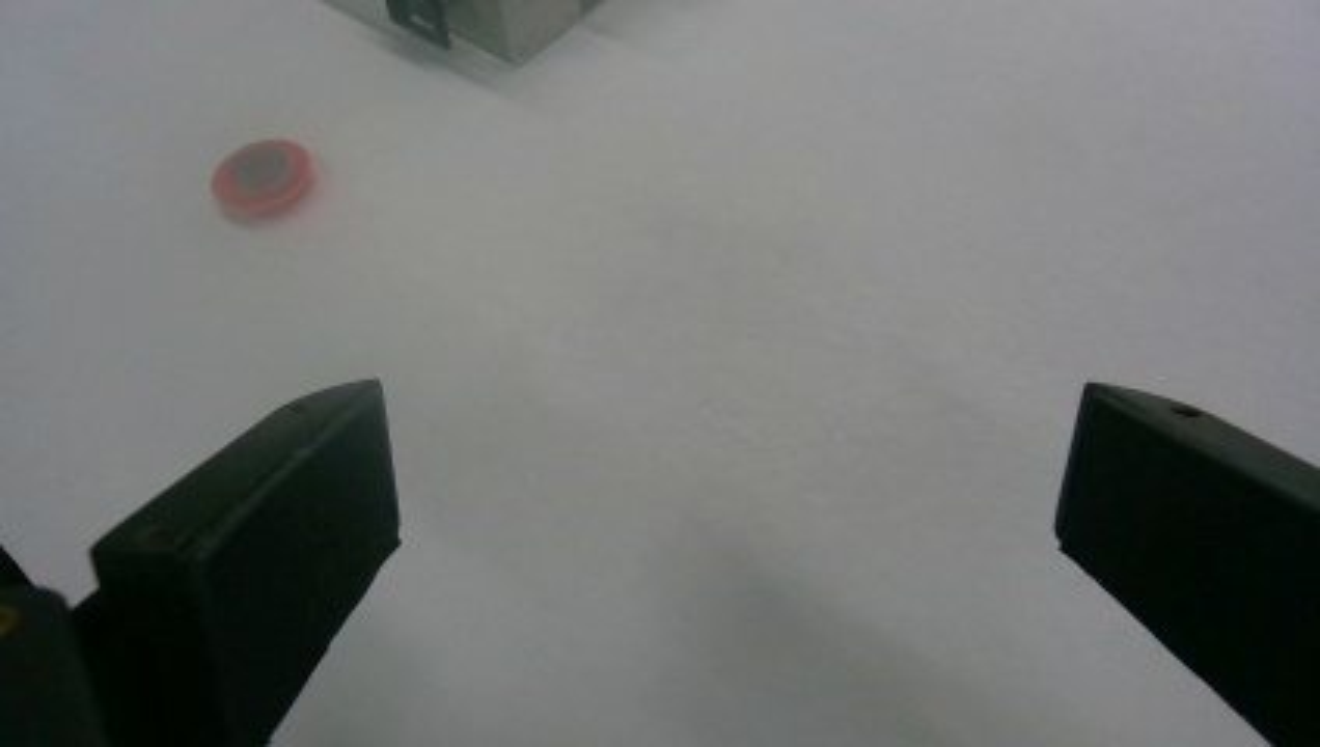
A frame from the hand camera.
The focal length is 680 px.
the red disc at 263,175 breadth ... 3.0 centimeters
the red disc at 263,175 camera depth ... 20.5 centimeters
